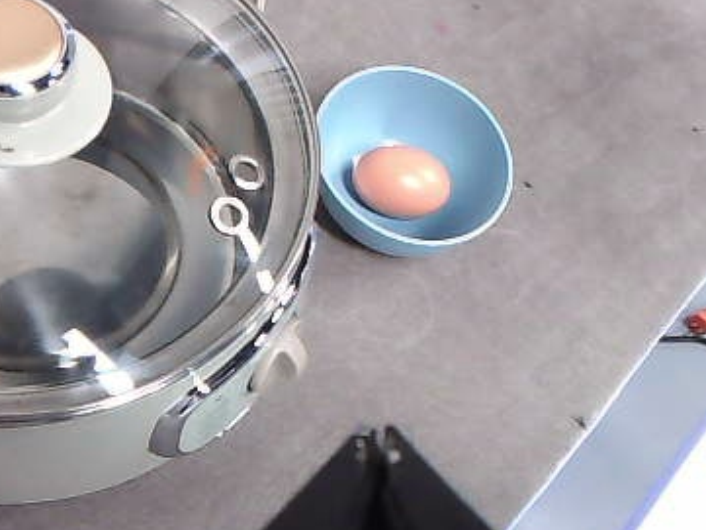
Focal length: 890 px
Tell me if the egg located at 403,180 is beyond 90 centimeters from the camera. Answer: No.
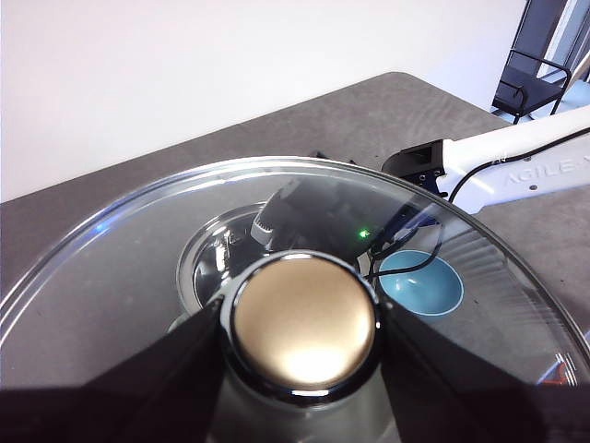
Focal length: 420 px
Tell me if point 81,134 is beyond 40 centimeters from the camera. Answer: Yes.
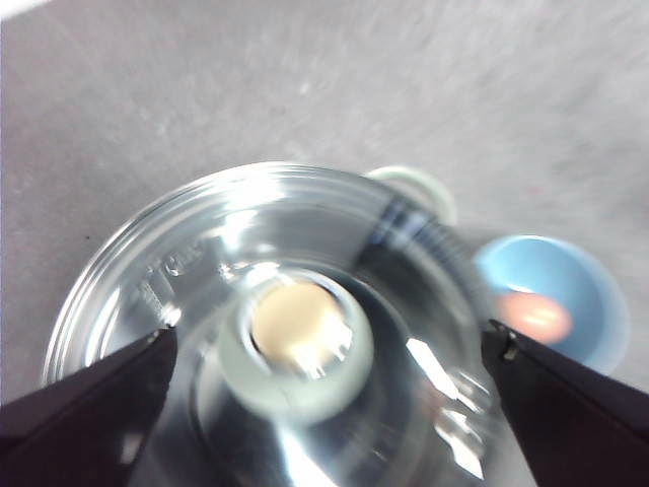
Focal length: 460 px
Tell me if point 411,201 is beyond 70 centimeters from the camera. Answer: No.
